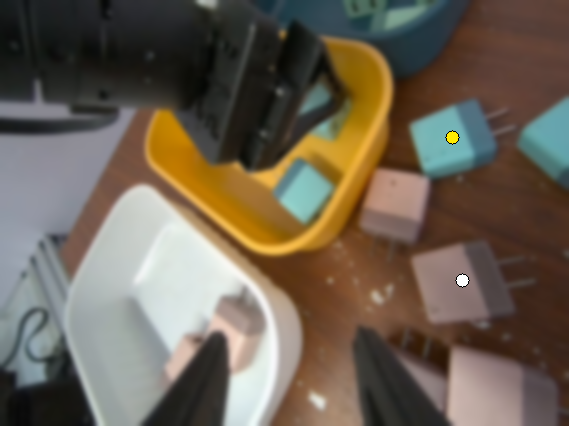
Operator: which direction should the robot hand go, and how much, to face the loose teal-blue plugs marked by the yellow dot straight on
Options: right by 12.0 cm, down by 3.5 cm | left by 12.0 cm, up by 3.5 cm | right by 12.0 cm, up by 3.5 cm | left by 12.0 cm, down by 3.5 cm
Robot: right by 12.0 cm, up by 3.5 cm
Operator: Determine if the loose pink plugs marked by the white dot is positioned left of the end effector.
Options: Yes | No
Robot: No
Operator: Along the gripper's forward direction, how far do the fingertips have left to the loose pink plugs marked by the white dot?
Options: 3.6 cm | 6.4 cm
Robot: 6.4 cm
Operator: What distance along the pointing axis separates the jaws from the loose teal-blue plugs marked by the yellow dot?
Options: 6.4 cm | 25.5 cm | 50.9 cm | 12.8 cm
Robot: 12.8 cm
